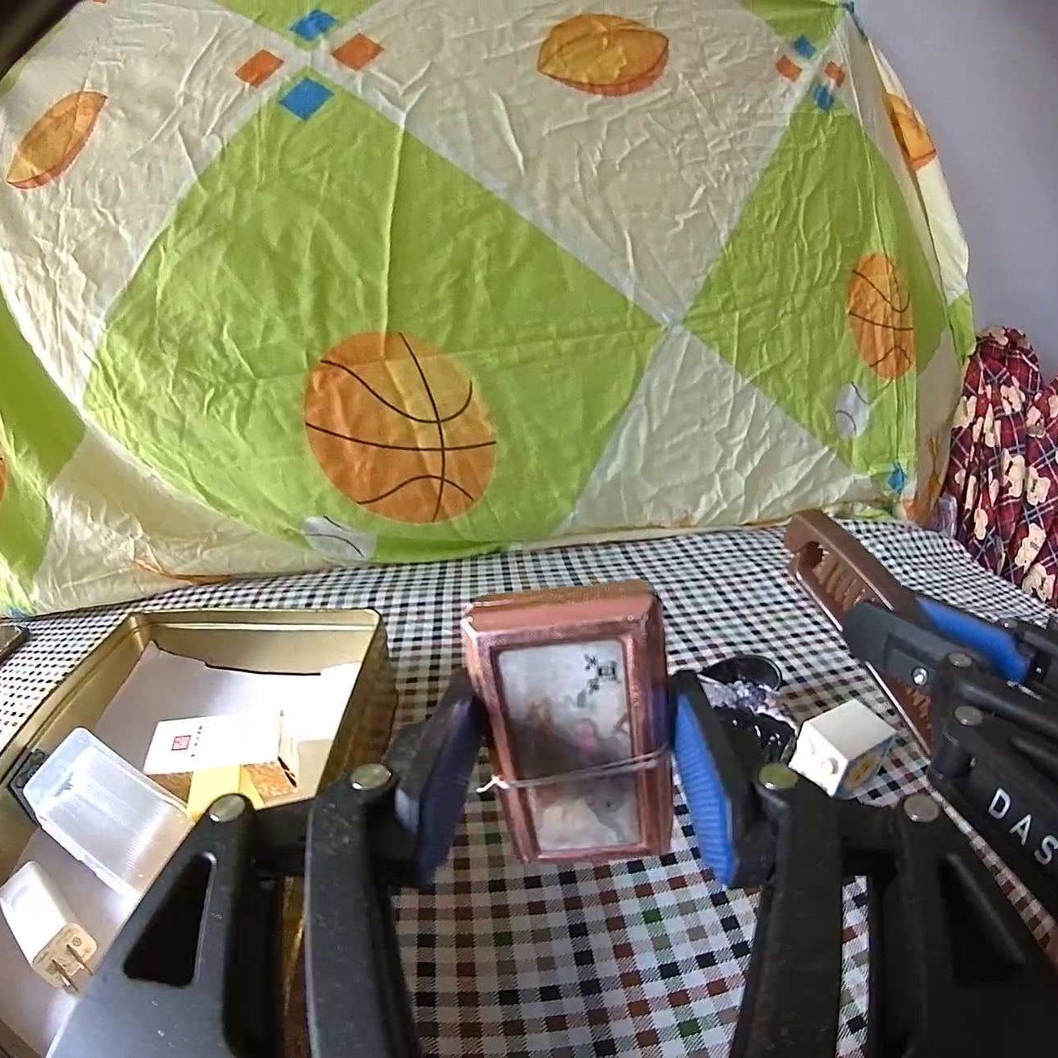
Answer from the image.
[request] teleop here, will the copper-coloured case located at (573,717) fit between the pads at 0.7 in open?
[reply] no
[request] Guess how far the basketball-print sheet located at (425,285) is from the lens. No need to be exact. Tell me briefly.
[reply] That's 13 in.
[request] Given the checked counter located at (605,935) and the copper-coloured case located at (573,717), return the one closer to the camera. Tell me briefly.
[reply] It looks like the copper-coloured case is nearer.
